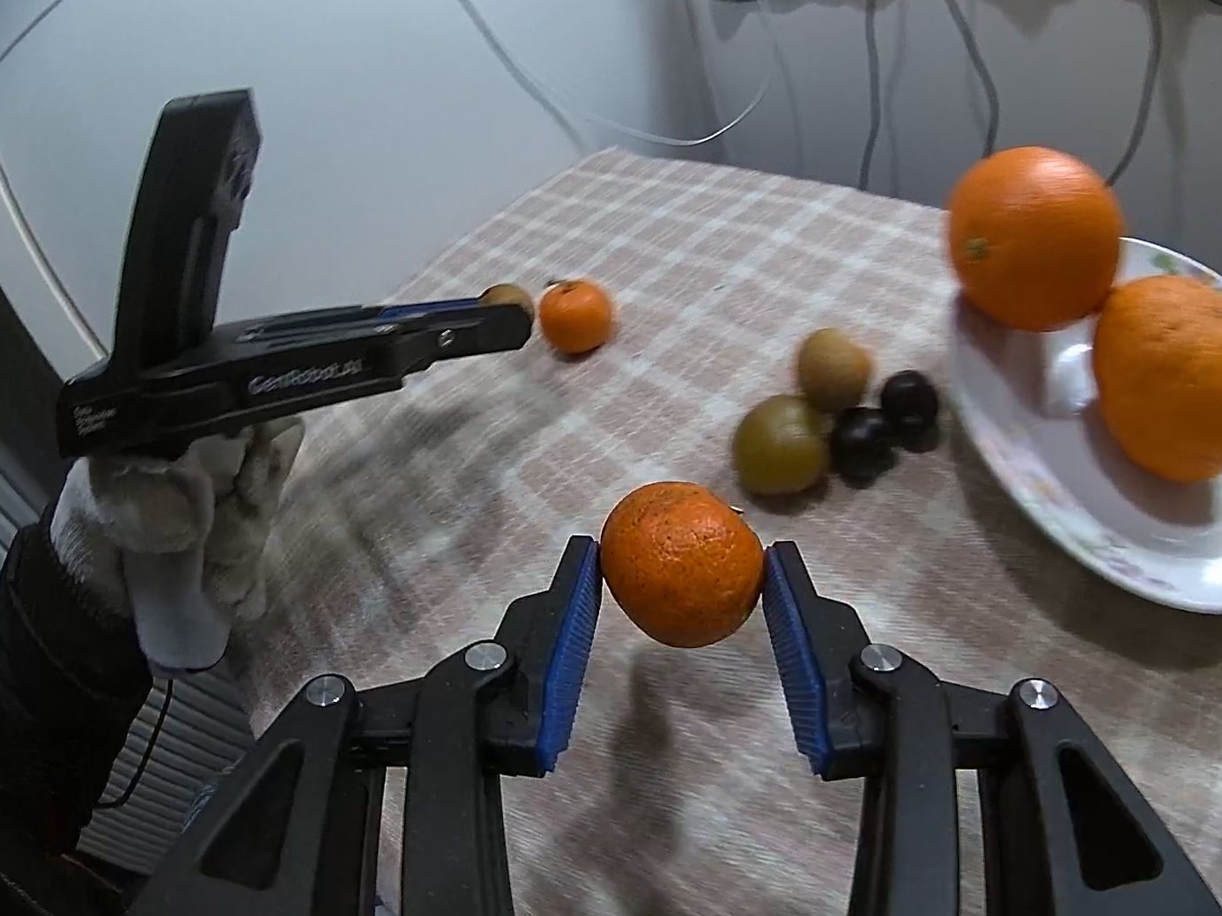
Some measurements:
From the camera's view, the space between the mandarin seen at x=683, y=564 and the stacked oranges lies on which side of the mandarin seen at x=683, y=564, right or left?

right

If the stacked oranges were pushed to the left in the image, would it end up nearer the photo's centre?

yes

